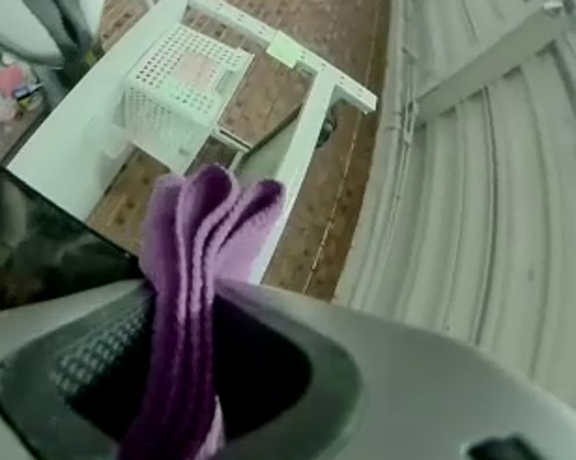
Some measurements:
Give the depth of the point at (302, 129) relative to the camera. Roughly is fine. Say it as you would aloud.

Sixty centimetres

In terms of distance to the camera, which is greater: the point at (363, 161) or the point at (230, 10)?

The point at (363, 161)

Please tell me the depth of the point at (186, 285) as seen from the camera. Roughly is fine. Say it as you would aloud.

Ten centimetres

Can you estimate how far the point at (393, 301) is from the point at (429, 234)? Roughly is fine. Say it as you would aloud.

Thirty-eight centimetres

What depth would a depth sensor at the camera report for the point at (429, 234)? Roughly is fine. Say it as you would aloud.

One hundred fifty-four centimetres

